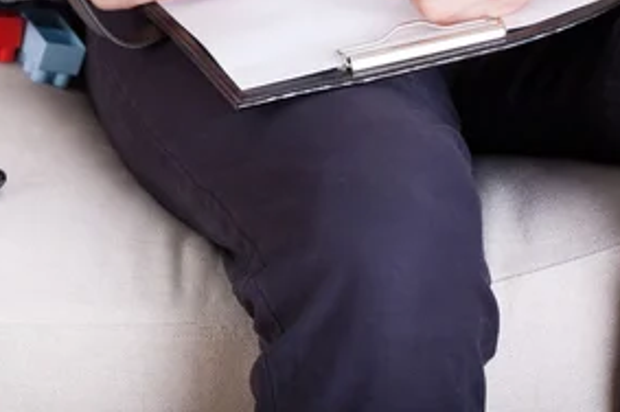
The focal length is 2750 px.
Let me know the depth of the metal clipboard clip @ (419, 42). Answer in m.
around 1.6 m
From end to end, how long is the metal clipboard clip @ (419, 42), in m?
around 0.1 m
